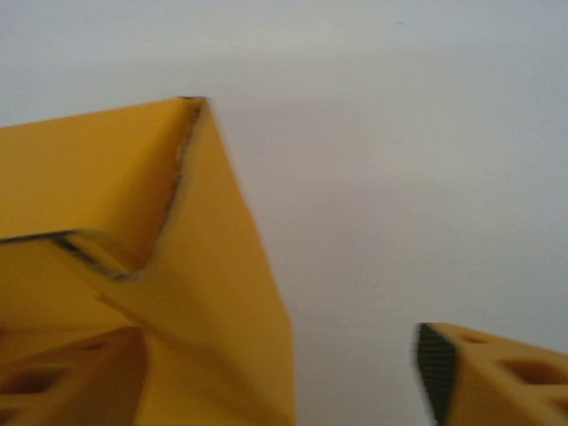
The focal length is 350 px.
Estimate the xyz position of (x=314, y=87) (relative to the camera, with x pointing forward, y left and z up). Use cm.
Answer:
(24.6, -2.0, 8.9)

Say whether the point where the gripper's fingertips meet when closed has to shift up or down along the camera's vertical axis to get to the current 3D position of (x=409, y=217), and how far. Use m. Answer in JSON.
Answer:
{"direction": "up", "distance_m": 0.032}

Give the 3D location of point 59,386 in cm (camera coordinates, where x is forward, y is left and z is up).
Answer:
(6.3, 4.1, -3.2)

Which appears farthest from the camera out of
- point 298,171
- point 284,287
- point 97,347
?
point 298,171

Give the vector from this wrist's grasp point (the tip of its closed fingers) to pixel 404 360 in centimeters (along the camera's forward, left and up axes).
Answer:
(7.5, -5.7, -3.7)

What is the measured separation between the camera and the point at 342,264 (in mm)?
192

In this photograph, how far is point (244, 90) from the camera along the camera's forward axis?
0.252 metres

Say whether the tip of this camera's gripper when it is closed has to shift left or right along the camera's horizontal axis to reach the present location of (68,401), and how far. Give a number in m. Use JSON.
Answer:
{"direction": "left", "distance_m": 0.040}

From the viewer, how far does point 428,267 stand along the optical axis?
0.610ft

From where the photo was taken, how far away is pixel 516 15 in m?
0.254

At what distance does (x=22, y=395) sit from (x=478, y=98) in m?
0.264

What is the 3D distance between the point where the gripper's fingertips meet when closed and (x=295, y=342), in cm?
9.0

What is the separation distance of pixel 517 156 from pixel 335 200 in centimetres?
11.3

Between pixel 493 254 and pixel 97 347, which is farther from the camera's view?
pixel 493 254

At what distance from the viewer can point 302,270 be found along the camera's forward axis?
19.3cm

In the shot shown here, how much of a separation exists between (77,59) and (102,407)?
305 millimetres

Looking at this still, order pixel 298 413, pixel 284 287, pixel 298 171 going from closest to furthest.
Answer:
pixel 298 413, pixel 284 287, pixel 298 171

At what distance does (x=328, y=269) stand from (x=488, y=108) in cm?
15.0

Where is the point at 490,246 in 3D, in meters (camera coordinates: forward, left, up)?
(0.187, -0.111, -0.018)

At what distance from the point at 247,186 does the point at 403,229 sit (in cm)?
9.7

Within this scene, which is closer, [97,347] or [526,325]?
[97,347]

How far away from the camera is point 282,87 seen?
0.817ft

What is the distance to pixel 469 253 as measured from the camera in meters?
0.186

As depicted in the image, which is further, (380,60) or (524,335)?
(380,60)

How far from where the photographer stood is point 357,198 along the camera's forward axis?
8.15 inches

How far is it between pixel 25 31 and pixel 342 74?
0.289 meters

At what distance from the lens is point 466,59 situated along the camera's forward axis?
24.2 cm
